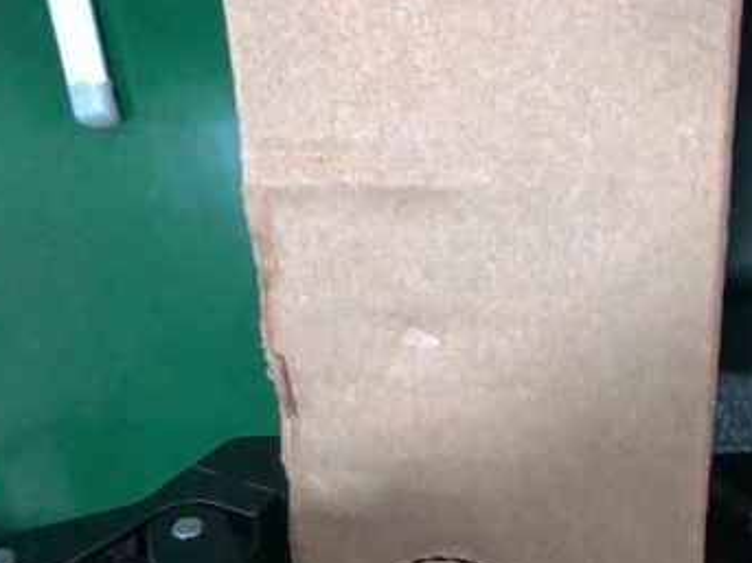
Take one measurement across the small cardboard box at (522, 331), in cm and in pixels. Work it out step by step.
True size ~ 5.7 cm
Edge pixels: (260, 333), (716, 331)
Size in pixels = sqrt((716 - 260)**2 + (333 - 331)**2) = 456 px
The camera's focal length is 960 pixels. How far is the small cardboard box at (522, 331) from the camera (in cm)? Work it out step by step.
Depth = focal length * true size / size in pixels = 960 * 5.7 / 456 = 12.0 cm
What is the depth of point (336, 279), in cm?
11.9
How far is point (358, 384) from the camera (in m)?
0.124
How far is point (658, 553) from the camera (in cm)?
12.3
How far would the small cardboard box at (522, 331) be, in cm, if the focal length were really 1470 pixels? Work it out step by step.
Depth = focal length * true size / size in pixels = 1470 * 5.7 / 456 = 18.4 cm
